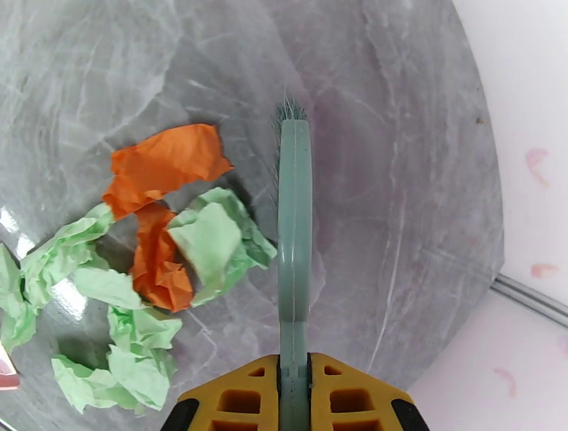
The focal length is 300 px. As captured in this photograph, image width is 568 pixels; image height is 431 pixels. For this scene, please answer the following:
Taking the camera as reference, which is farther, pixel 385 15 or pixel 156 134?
pixel 385 15

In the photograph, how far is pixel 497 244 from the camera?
0.430 m

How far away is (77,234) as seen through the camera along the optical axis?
133 millimetres

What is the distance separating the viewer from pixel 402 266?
29.5 centimetres

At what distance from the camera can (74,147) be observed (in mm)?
133

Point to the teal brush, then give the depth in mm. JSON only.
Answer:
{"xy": [293, 227], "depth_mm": 78}

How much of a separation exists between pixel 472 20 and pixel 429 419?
628mm

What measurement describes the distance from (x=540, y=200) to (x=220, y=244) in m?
0.441

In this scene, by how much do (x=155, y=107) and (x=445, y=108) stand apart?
0.272 m

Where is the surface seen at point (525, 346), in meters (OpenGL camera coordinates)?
(0.447, -0.250, -0.383)

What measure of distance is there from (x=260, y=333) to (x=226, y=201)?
119 millimetres

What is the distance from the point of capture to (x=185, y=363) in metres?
0.205

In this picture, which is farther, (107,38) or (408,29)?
(408,29)

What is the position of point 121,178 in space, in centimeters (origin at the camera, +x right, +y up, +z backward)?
(-8.8, 1.9, -13.5)

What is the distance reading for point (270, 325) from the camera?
0.764 feet

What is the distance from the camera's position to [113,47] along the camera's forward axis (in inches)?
4.99

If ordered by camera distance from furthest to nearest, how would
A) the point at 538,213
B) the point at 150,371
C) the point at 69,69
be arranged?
the point at 538,213
the point at 150,371
the point at 69,69

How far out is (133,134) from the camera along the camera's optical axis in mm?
150
